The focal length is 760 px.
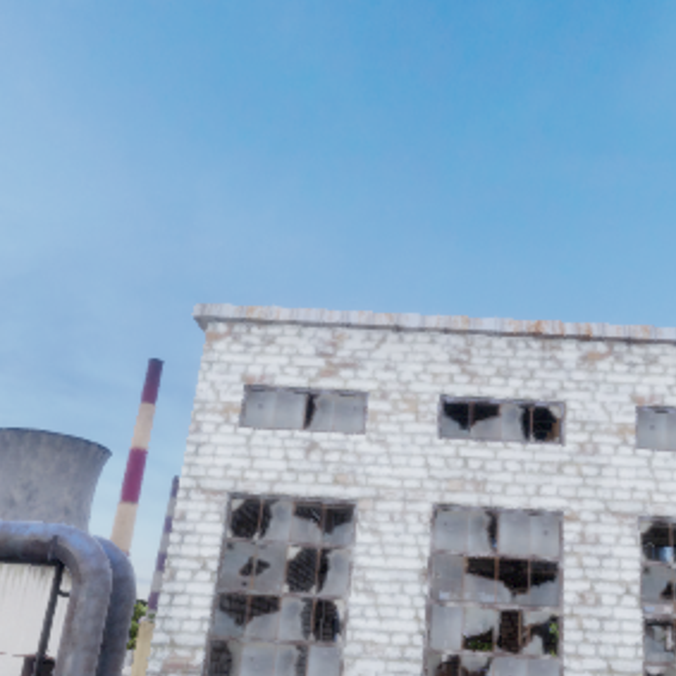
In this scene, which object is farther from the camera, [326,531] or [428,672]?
[326,531]

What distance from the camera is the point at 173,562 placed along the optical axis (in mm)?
16632

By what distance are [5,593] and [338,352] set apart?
32.7 meters

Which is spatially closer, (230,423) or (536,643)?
(230,423)

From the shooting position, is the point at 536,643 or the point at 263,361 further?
the point at 536,643

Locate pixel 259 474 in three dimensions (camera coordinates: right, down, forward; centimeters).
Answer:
(-164, 311, 1717)

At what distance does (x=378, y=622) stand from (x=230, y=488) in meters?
4.38

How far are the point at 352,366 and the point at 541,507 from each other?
540 centimetres

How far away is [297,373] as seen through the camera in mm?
18061

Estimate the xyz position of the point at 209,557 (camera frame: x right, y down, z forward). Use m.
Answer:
(-2.66, 4.79, 16.56)

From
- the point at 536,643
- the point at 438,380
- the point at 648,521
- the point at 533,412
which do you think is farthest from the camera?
the point at 536,643

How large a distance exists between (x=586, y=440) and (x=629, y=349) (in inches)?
98.5

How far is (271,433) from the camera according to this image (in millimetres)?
17543

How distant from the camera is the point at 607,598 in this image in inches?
591

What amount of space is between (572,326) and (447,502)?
5.08 meters

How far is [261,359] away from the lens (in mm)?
18333

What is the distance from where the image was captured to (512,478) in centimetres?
1633

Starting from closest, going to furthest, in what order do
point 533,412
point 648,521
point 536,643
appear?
point 648,521, point 533,412, point 536,643

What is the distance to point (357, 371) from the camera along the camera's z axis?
17.9 metres

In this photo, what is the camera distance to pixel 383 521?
16.3 metres

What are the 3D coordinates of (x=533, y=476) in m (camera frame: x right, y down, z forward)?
(4.39, 3.13, 16.28)

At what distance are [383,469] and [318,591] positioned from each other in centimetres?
1777

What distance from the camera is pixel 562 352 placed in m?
17.4
